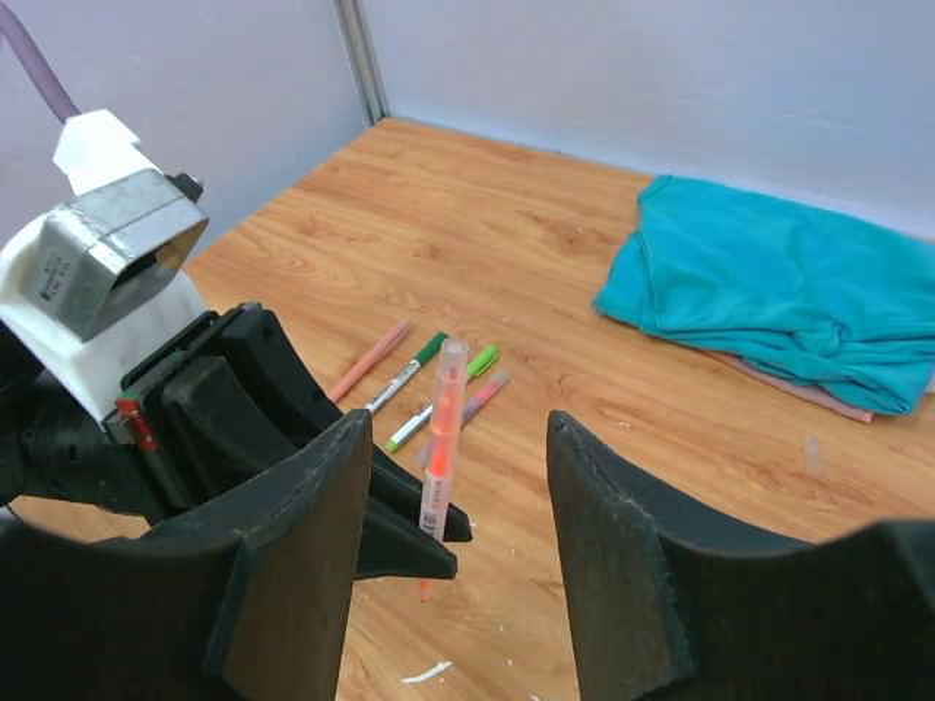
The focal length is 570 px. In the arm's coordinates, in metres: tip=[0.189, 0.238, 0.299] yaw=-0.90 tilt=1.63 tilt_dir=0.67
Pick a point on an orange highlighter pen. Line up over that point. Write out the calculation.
Orange highlighter pen: at (453, 400)
Where the gripper would land: (514, 689)
Offset right in the picture ≈ 0.000 m
Offset up in the picture ≈ 0.026 m
Picture right, in the arm's axes = (cos(yaw), sin(yaw)) = (cos(-0.90), sin(-0.90)) = (0.622, -0.783)
Picture up, in the arm's axes = (-sin(yaw), cos(yaw)) = (0.783, 0.622)
Move = offset right * picture right + offset up * picture up = 0.000 * (0.622, -0.783) + 0.026 * (0.783, 0.622) = (0.020, 0.016) m
New position = tip + move = (0.189, 0.238) + (0.020, 0.016) = (0.209, 0.254) m
Distance to move = sqrt(0.020^2 + 0.016^2) = 0.026 m
Lined up before the move (within 0.02 m)? 0.026 >= 0.02, so no
